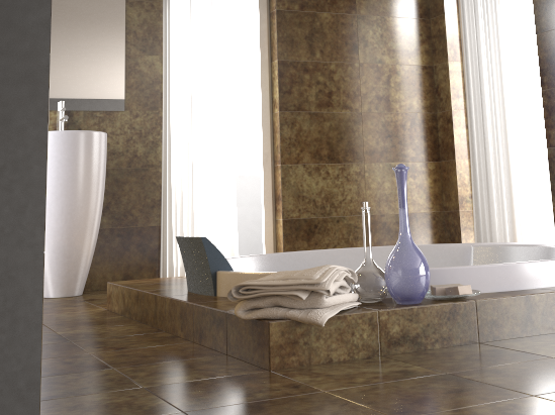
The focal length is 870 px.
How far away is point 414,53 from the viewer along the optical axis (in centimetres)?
639

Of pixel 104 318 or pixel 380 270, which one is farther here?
pixel 104 318

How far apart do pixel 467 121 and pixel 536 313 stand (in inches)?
145

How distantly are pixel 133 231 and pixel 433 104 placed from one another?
2.37m

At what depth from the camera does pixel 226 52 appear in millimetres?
5775

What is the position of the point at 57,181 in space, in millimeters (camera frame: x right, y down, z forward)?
(-1209, -158, 4986)

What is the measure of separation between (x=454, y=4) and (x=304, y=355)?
14.5ft

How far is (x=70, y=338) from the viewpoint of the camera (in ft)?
11.0

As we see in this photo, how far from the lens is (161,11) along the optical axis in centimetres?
565

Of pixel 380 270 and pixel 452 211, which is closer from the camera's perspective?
pixel 380 270

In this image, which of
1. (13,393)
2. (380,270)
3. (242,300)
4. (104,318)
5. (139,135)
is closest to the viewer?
(13,393)

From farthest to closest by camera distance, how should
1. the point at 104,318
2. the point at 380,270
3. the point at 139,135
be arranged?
1. the point at 139,135
2. the point at 104,318
3. the point at 380,270

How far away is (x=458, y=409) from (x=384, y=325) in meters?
0.71

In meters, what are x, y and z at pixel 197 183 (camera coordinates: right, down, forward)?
(-0.50, -0.16, 5.69)

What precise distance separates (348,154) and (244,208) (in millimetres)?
2600

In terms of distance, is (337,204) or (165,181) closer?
(165,181)

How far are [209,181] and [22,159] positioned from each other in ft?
13.5

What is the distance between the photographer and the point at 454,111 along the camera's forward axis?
627 cm

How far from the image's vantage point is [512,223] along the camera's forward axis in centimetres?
561

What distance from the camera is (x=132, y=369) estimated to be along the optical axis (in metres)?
2.61

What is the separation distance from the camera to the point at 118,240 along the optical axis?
5544 mm

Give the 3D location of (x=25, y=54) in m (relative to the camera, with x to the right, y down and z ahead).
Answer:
(-0.46, -0.28, 1.62)

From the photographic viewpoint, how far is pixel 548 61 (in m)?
5.25
